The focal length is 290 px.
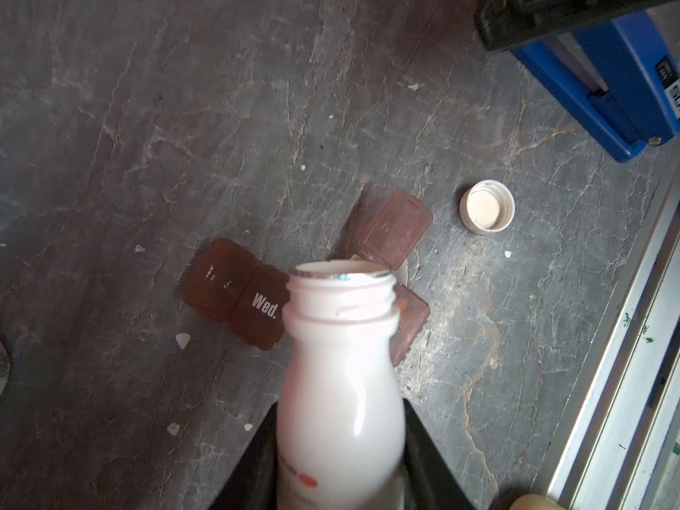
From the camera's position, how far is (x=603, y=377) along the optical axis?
19.2cm

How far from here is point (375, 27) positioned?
203mm

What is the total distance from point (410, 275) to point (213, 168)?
0.475 ft

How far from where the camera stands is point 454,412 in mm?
184

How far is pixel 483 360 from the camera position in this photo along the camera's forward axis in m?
0.188

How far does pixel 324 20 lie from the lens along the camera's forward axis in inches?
7.92

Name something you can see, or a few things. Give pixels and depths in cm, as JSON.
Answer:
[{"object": "small white bottle", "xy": [338, 352], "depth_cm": 6.4}]

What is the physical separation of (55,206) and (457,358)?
26.9 cm

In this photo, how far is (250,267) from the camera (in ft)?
0.527

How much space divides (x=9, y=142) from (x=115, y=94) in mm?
69

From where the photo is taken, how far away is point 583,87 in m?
0.199

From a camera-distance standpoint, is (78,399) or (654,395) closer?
(78,399)

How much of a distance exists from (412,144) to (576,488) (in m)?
0.234

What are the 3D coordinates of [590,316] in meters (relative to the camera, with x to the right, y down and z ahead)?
(0.170, 0.039, 0.195)

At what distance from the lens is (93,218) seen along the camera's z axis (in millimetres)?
179

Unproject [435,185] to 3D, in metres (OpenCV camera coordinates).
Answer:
(0.065, -0.044, 0.196)
